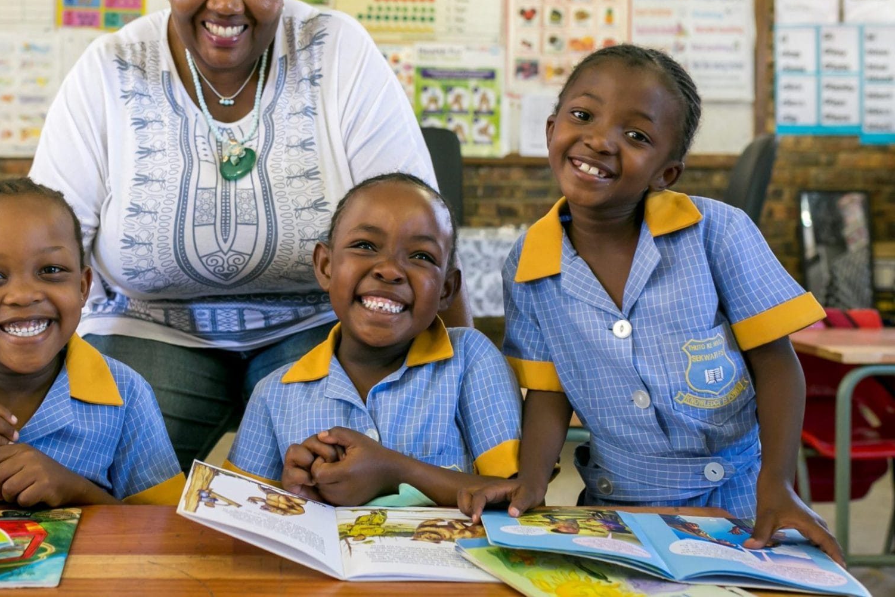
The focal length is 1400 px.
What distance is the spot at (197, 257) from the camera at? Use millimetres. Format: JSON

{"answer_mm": 2065}

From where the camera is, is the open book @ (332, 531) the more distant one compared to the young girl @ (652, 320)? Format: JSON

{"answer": false}

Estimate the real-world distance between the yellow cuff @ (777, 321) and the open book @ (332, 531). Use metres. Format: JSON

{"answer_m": 0.634}

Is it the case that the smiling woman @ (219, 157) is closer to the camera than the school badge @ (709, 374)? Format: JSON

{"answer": false}

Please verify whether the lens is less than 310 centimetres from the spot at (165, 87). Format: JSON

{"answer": true}

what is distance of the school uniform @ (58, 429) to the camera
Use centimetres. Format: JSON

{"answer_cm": 167.2}

